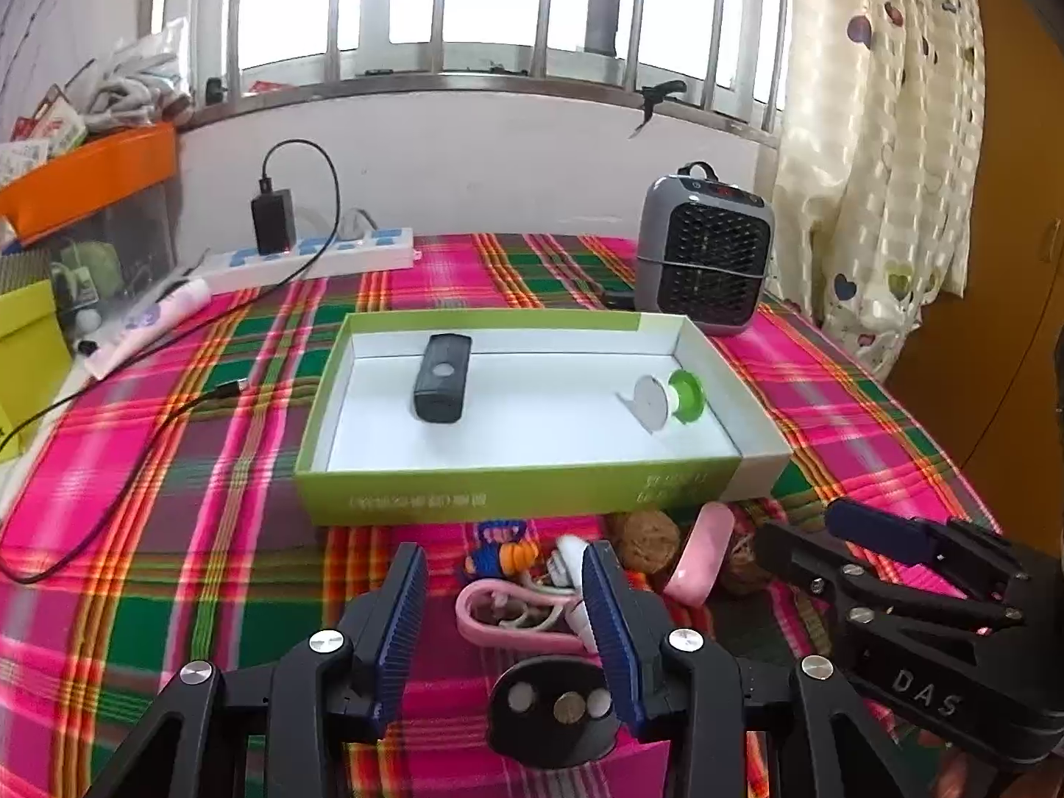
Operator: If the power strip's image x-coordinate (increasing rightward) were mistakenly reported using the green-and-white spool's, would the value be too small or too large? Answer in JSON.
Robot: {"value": "too large"}
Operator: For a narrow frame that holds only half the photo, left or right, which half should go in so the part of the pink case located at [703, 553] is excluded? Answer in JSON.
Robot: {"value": "left"}
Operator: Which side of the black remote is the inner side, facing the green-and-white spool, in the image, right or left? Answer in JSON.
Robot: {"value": "right"}
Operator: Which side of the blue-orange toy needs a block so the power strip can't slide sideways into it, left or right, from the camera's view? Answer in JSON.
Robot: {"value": "left"}
